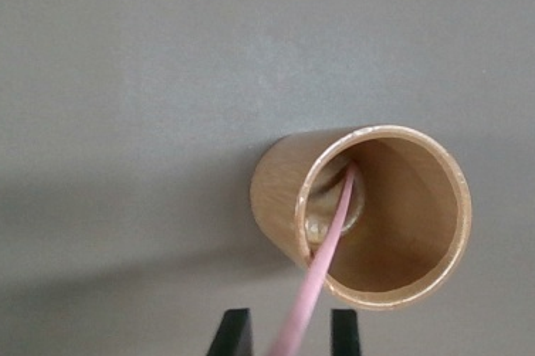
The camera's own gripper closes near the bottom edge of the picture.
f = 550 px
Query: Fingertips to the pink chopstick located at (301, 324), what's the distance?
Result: 0.7 cm
